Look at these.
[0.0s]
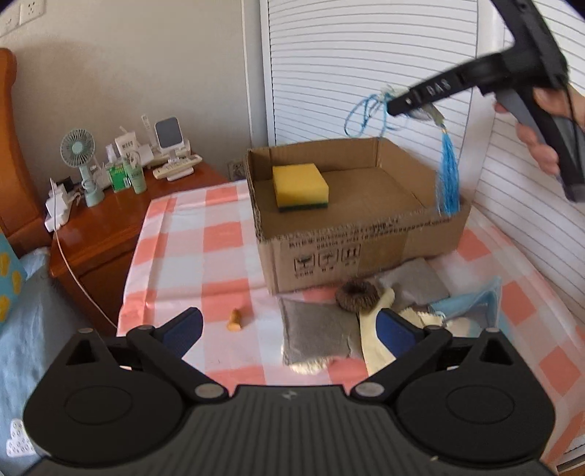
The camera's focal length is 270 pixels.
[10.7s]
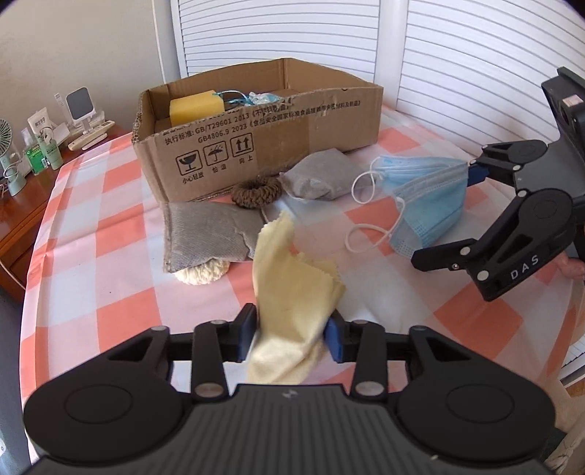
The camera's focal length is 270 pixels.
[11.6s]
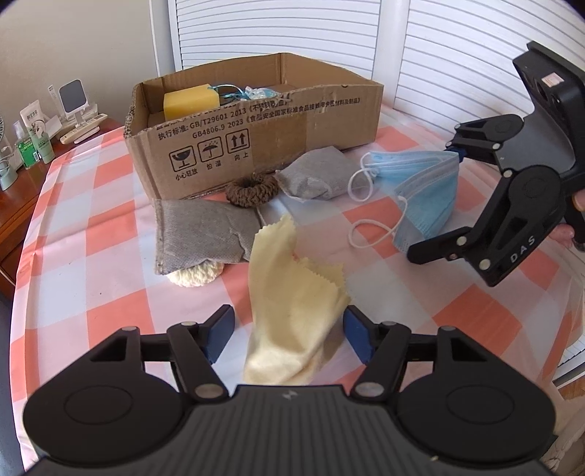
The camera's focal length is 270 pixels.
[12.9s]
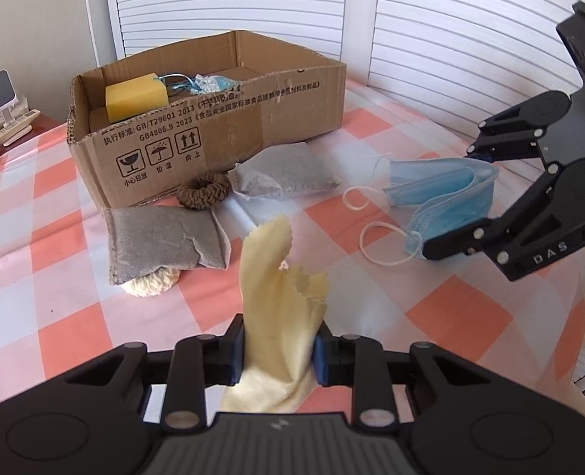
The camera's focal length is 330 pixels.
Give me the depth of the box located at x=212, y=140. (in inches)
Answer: 10.0 in
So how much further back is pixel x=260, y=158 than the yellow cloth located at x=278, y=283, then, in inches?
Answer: 4.8 in
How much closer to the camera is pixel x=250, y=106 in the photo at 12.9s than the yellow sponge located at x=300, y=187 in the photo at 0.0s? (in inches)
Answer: 4.1 in
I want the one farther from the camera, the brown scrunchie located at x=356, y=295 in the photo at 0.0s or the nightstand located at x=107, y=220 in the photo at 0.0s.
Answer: the nightstand
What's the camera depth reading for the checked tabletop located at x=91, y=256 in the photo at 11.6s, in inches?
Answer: 7.4 in
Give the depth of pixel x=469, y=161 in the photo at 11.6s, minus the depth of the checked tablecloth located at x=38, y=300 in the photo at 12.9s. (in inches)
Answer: 3.9 in
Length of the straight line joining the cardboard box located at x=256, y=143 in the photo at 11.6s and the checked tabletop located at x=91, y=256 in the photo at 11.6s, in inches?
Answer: 6.9 in
